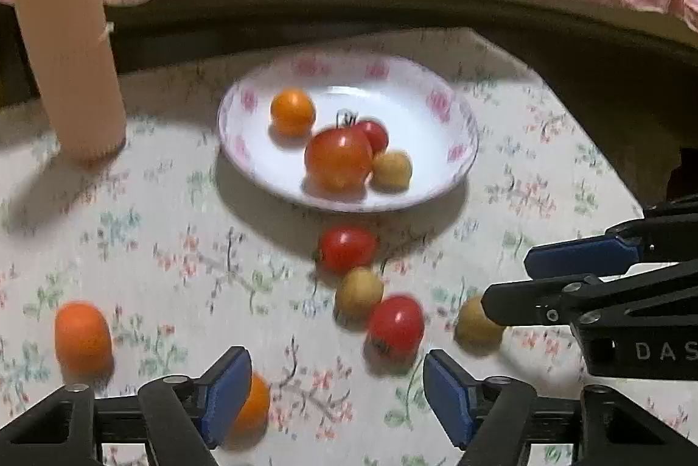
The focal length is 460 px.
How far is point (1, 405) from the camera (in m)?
0.19
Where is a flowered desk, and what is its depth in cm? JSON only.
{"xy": [6, 208], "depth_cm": 26.8}
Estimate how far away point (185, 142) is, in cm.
32.3
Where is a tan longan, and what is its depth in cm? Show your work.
Pixel: (391, 170)
Edge pixels: (390, 193), (392, 150)
Apparent size = √((392 - 390)² + (193 - 150)²) = 43 px
Physical size ≈ 2.9 cm
Distance from the camera = focal length × physical size / apparent size = 460 × 2.9 / 43 = 31.0 cm
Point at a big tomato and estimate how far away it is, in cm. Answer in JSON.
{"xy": [338, 159], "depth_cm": 26.9}
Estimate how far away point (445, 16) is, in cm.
37.1
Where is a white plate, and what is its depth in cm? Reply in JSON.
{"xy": [439, 183], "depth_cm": 28.4}
